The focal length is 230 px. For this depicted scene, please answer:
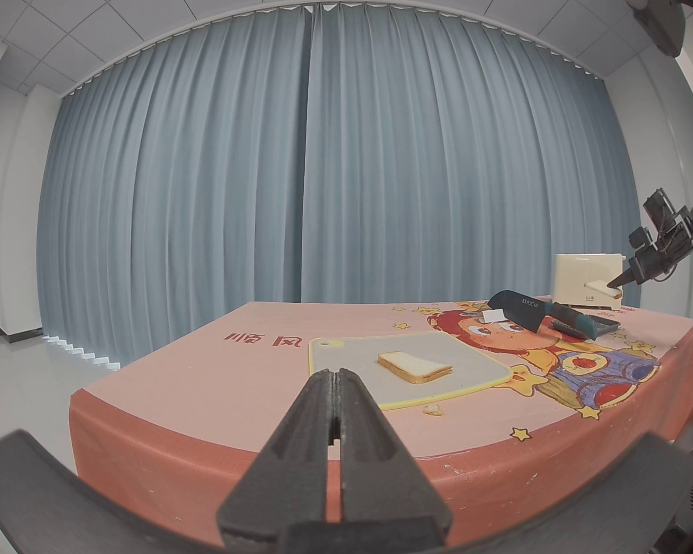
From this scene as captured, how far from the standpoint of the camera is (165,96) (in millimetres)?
1041

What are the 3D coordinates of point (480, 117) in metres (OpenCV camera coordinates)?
(0.870, -0.990, 1.140)

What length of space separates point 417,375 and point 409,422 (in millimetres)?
70

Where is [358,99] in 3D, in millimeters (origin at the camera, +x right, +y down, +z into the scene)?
(90, -1041, 1123)

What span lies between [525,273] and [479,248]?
40.4 centimetres

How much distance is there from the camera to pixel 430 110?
113.9 cm

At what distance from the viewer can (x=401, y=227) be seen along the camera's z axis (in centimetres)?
119.1

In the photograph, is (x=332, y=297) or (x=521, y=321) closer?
(x=521, y=321)

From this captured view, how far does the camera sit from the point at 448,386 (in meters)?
0.243

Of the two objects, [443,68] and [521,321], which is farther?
[443,68]

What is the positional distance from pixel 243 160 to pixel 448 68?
149.0 cm

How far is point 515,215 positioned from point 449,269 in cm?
57.8

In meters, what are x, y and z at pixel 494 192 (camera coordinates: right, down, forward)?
(0.895, -0.491, 1.194)

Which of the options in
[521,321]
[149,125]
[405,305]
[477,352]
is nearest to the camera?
[477,352]

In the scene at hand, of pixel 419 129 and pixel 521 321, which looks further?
pixel 419 129

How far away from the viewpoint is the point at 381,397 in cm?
22.9

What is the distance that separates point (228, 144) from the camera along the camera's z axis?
109.6cm

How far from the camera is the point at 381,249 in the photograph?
1187 millimetres

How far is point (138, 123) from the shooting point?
3.461 feet

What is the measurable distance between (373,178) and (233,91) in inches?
41.93

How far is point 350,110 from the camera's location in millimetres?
1118

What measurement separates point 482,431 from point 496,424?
1.8cm

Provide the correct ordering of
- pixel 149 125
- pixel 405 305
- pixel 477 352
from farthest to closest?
pixel 149 125
pixel 405 305
pixel 477 352
